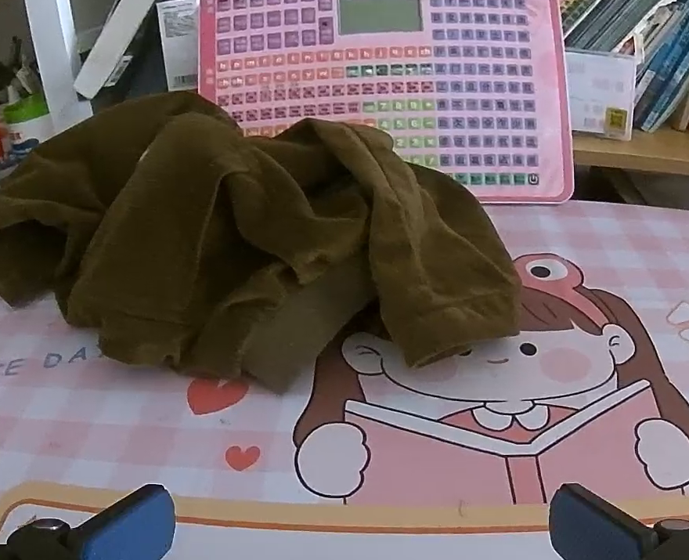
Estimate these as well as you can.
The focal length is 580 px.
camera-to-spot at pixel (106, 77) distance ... 478 mm.
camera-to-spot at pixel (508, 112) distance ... 464 mm.
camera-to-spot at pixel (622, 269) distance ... 382 mm.
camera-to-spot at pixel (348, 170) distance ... 322 mm.
